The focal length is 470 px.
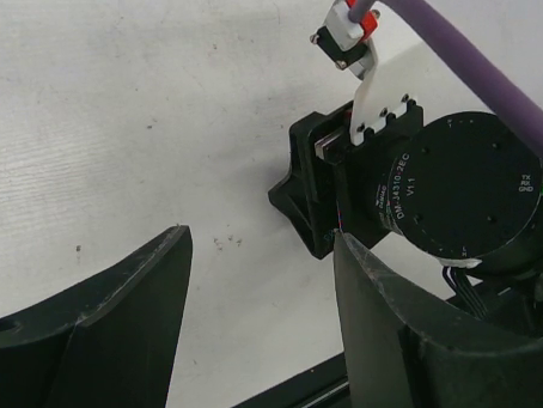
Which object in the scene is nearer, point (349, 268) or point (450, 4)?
point (349, 268)

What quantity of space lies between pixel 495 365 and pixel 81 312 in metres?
0.068

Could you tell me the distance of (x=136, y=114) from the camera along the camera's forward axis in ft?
1.099

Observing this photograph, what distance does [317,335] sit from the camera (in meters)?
0.385

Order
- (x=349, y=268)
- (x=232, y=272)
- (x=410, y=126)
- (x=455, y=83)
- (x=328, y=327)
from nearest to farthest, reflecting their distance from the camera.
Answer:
(x=349, y=268)
(x=410, y=126)
(x=232, y=272)
(x=328, y=327)
(x=455, y=83)

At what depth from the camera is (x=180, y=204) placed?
0.343 meters

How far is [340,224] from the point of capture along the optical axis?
286mm

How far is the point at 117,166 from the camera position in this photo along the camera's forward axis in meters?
0.326

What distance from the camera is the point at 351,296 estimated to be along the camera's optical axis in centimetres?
11.5

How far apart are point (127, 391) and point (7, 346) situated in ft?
0.132

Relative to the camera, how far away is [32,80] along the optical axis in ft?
1.005

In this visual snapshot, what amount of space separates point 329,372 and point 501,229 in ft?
0.812

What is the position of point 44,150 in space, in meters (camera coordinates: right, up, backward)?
(-0.148, 0.035, -0.306)

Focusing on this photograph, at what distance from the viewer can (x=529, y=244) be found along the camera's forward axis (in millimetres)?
185

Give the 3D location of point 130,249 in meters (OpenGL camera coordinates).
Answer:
(-0.097, -0.031, -0.326)

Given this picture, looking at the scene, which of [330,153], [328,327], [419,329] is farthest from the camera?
[328,327]

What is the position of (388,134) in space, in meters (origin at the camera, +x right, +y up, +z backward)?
(0.068, 0.040, -0.272)

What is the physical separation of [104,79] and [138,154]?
0.188 feet

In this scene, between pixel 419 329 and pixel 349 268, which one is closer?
pixel 419 329

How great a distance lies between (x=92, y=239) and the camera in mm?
315

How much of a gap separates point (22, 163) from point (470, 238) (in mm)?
267

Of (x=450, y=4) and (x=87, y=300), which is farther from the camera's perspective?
(x=450, y=4)

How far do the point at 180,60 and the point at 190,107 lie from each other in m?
0.036
